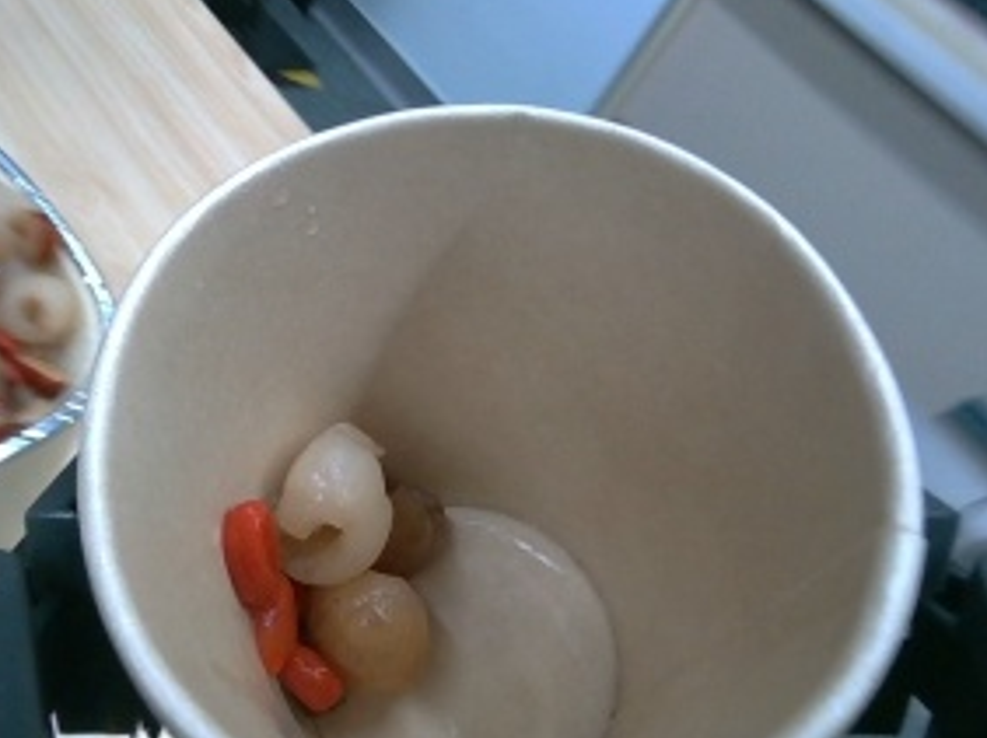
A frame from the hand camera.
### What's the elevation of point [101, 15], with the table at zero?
About 0.000 meters

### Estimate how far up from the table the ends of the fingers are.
About 0.227 meters

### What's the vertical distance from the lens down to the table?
About 0.308 meters

